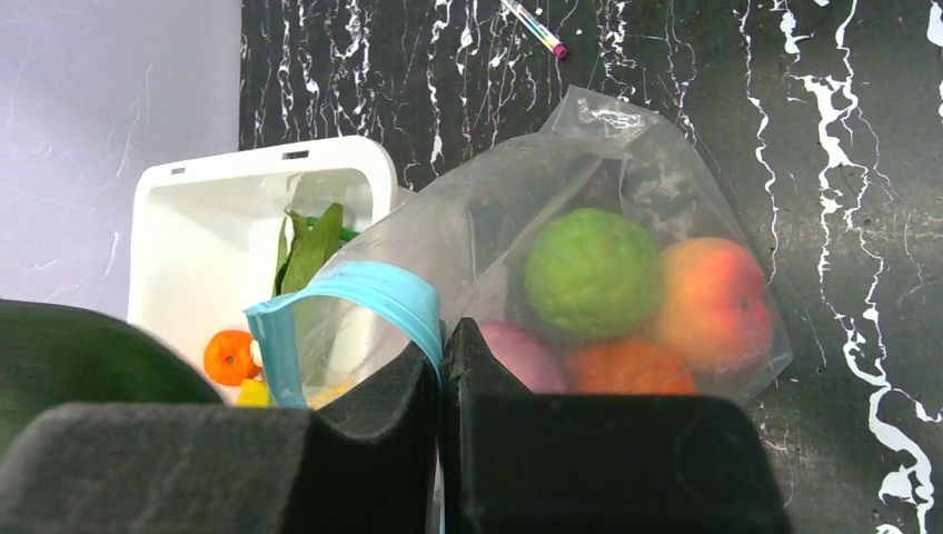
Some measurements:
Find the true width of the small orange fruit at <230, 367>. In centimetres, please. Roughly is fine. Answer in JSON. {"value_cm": 6}
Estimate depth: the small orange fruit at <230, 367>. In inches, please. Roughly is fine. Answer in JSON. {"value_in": 23}
